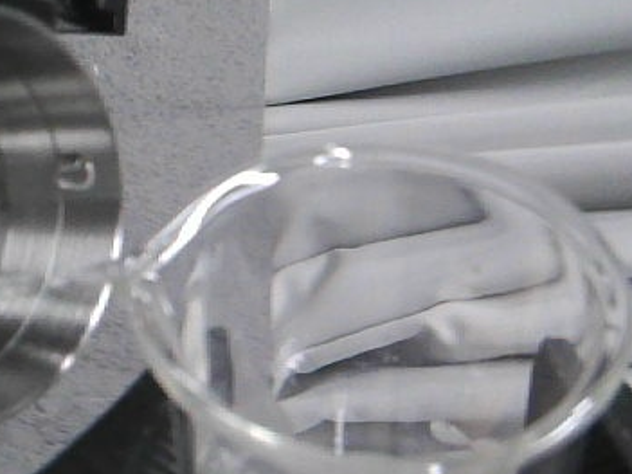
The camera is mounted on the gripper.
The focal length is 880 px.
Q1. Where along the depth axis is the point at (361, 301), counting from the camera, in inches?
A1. Roughly 5 in.

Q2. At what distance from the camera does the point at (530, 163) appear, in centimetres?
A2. Roughly 53 cm.

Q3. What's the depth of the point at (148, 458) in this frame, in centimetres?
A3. Roughly 9 cm.

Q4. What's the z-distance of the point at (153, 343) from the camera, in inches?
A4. Roughly 3 in.

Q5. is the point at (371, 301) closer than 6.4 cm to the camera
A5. No.

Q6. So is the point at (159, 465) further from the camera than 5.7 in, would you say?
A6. No.

